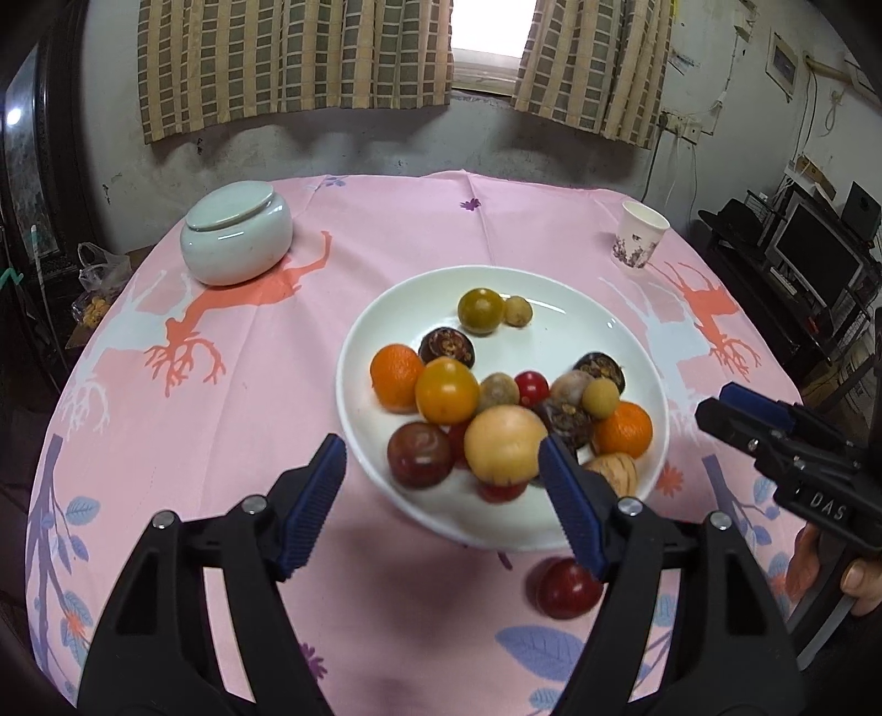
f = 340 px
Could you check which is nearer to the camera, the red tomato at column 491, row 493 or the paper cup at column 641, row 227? red tomato
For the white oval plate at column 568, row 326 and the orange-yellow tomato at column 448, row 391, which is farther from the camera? white oval plate
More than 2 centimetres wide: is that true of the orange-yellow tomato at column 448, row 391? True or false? True.
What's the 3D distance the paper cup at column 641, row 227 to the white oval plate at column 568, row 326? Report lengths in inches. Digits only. 7.5
